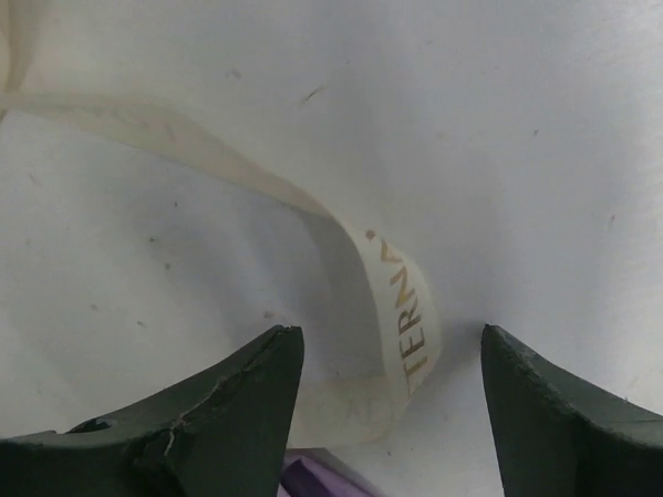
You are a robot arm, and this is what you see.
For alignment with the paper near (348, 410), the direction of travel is left.
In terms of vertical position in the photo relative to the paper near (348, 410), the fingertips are further up.
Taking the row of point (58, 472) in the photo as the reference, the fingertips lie above it.
